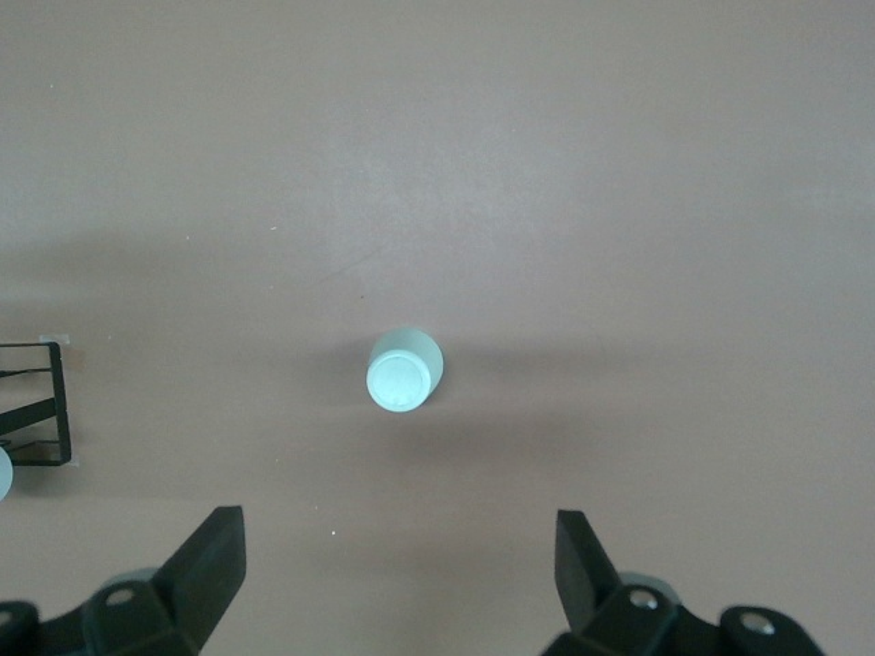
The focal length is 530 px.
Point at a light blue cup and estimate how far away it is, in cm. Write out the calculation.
Pixel: (405, 369)
Opposite edges: (370, 353), (435, 386)
Apparent size = √((435 - 370)² + (386 - 353)²) = 73 px
Real size ≈ 6.5 cm
Distance = focal length × real size / apparent size = 530 × 6.5 / 73 = 47.2 cm
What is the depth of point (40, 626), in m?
0.103
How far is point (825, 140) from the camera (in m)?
0.508
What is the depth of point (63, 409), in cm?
55.7
